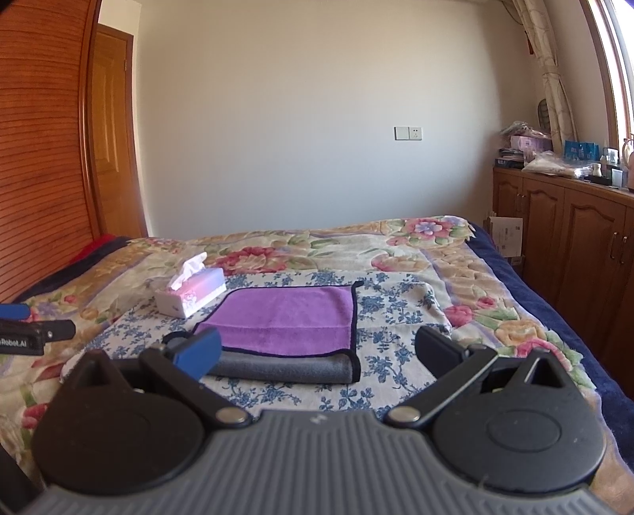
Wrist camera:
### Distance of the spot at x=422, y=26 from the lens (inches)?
Approximately 53.2 inches.

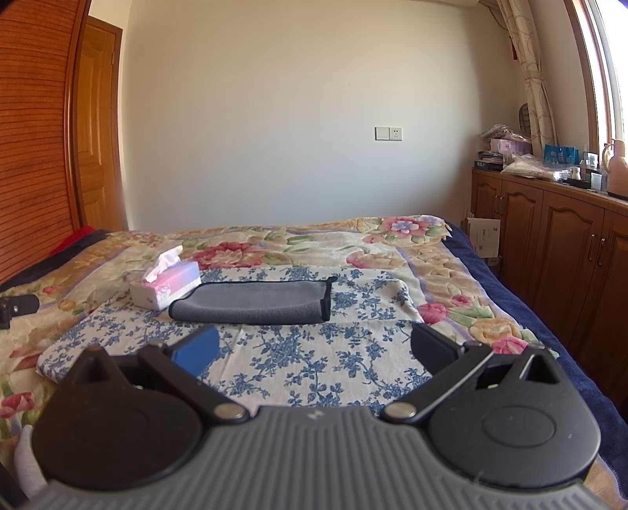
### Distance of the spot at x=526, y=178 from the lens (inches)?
Approximately 43.1 inches.

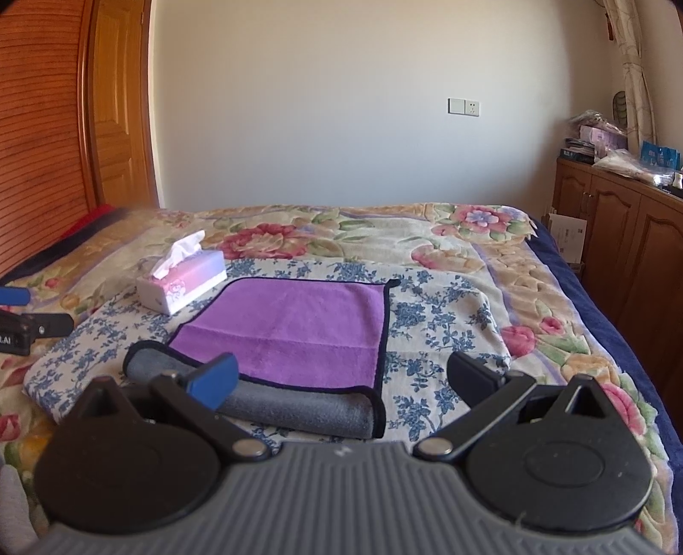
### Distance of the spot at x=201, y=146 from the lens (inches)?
Approximately 67.0 inches.

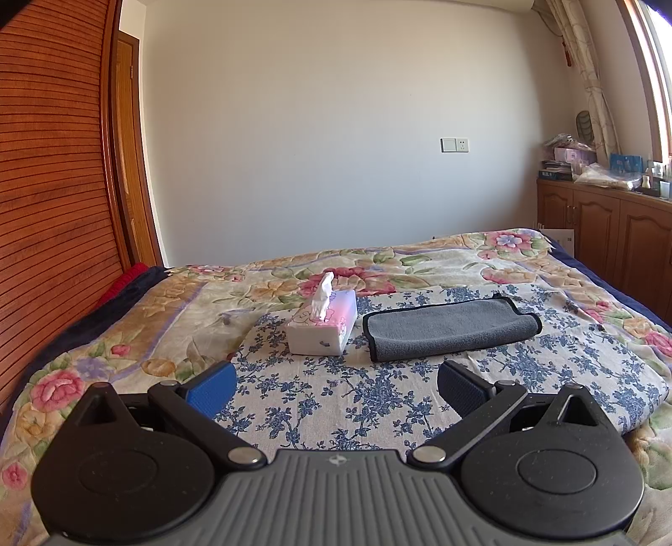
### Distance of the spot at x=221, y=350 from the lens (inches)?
Approximately 23.2 inches.

